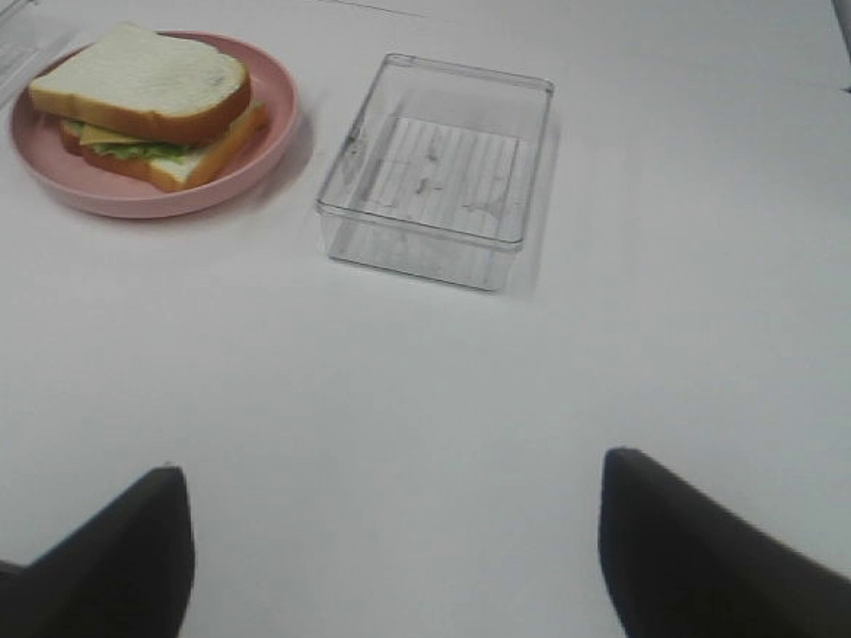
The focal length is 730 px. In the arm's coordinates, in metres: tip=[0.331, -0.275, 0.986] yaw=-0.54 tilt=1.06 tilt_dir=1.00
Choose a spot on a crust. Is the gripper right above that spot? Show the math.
Crust: pixel (201, 127)
Where the gripper would land: below the picture
Offset right in the picture ≈ -0.107 m
Offset up in the picture ≈ 0.363 m
Picture right, in the arm's axes = (cos(yaw), sin(yaw)) = (cos(-0.54), sin(-0.54)) = (0.858, -0.514)
Picture up, in the arm's axes = (-sin(yaw), cos(yaw)) = (0.514, 0.858)
Move = offset right × picture right + offset up × picture up = -0.107 × (0.858, -0.514) + 0.363 × (0.514, 0.858) = (0.095, 0.366) m
Goal = tip + move = (0.331, -0.275) + (0.095, 0.366) = (0.426, 0.091) m
Distance to move = √(0.095² + 0.366²) = 0.378 m
Lined up (within 0.02 m)? 0.378 ≥ 0.02, so no
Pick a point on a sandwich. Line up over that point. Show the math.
Sandwich: pixel (156, 108)
Where the gripper would land: below the picture
Offset right in the picture ≈ -0.135 m
Offset up in the picture ≈ 0.366 m
Picture right, in the arm's axes = (cos(yaw), sin(yaw)) = (cos(-0.54), sin(-0.54)) = (0.858, -0.514)
Picture up, in the arm's axes = (-sin(yaw), cos(yaw)) = (0.514, 0.858)
Move = offset right × picture right + offset up × picture up = -0.135 × (0.858, -0.514) + 0.366 × (0.514, 0.858) = (0.072, 0.383) m
Goal = tip + move = (0.331, -0.275) + (0.072, 0.383) = (0.403, 0.108) m
Distance to move = √(0.072² + 0.383²) = 0.390 m
Lined up before moving (within 0.02 m)? 0.390 ≥ 0.02, so no
